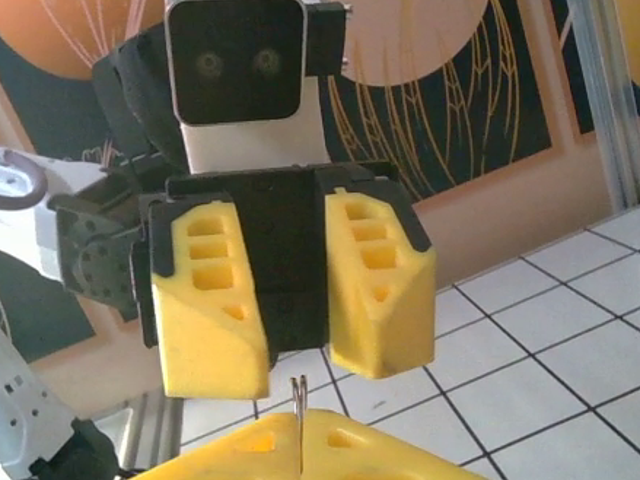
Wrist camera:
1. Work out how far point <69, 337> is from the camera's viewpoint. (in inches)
I'd say 30.8in.
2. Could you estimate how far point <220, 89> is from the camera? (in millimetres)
The camera is 188mm from point <220, 89>.
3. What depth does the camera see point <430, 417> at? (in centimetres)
That's 57.6cm.
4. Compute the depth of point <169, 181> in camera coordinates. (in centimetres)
Around 19.7cm.
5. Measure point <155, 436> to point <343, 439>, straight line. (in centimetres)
70.4cm or so.
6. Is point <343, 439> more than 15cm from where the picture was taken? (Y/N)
N
